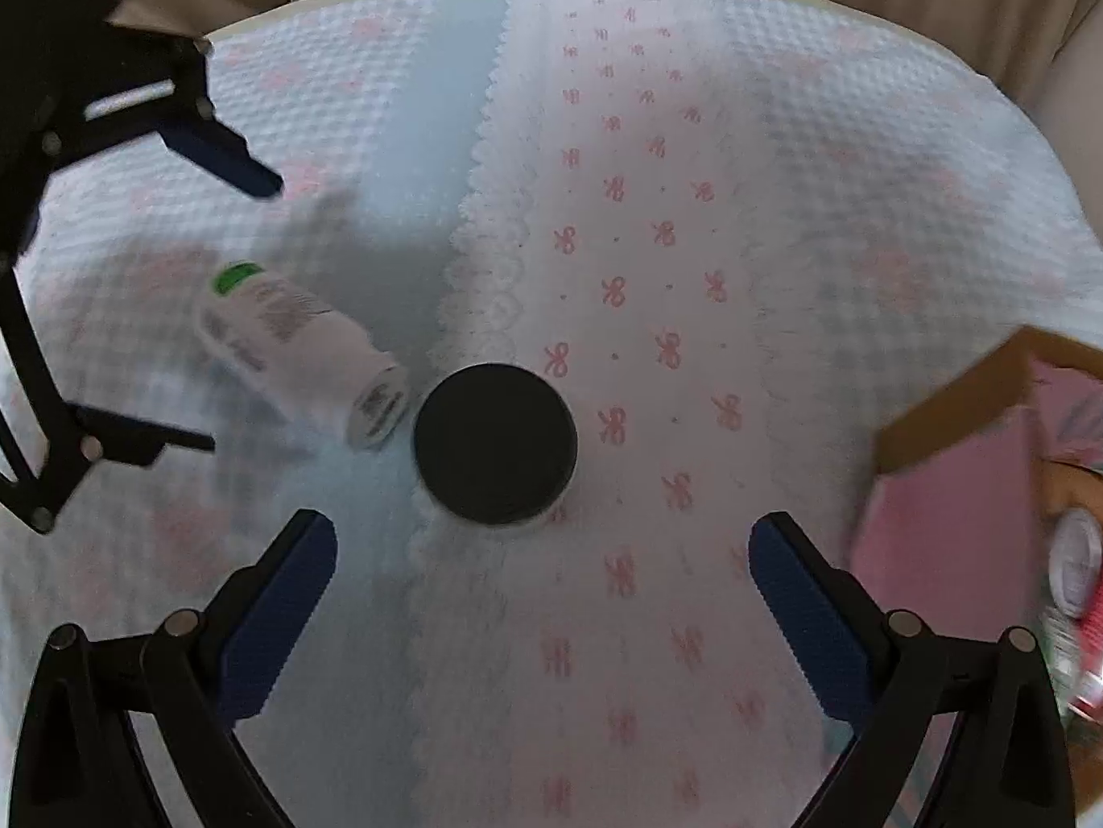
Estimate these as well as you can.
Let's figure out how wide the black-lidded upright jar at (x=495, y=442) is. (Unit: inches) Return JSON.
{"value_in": 2.1}
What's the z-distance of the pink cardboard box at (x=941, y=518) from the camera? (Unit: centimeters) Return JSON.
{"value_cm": 11.6}
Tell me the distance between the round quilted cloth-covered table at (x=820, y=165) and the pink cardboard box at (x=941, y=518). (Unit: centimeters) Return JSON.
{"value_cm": 22.0}
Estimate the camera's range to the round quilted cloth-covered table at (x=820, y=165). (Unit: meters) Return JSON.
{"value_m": 0.244}
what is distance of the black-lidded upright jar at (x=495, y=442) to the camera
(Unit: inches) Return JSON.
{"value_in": 6.0}
